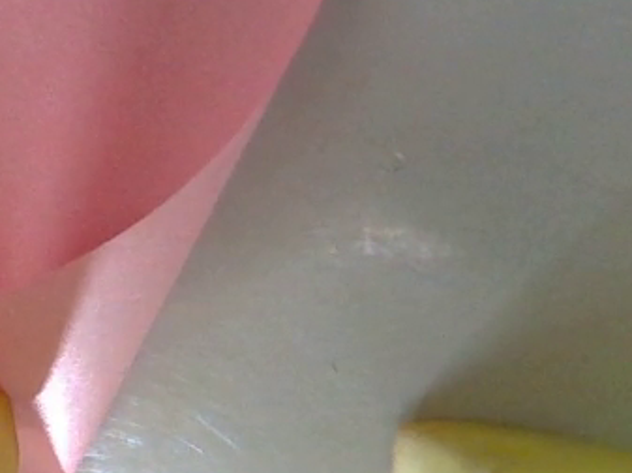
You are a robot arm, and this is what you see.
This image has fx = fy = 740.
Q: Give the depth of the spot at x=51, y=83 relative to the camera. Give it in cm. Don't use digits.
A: Seven centimetres
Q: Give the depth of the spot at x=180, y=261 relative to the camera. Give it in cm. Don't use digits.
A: Nine centimetres
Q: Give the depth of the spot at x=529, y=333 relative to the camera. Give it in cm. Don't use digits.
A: Eight centimetres
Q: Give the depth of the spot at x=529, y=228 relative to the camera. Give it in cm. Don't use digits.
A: Seven centimetres
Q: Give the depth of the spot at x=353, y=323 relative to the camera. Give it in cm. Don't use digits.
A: Eight centimetres
